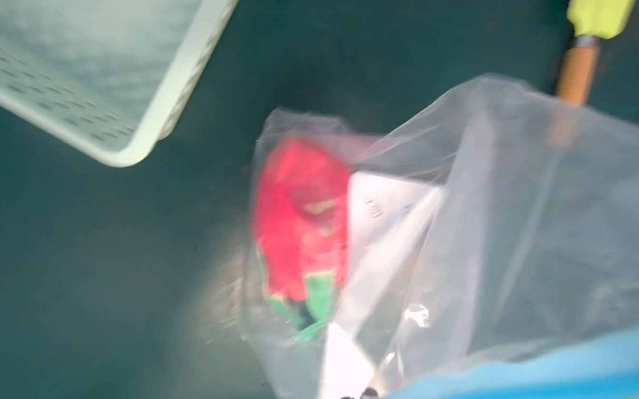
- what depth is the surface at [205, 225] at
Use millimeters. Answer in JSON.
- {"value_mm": 304}
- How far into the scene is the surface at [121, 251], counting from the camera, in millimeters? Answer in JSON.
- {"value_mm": 305}
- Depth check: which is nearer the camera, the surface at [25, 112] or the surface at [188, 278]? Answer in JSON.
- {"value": "surface at [25, 112]"}
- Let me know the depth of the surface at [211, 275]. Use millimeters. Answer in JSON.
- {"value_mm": 316}
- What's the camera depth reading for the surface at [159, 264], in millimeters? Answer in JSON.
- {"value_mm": 310}
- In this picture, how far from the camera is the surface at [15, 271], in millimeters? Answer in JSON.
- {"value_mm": 303}
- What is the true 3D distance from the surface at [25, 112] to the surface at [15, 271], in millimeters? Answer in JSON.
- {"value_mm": 167}
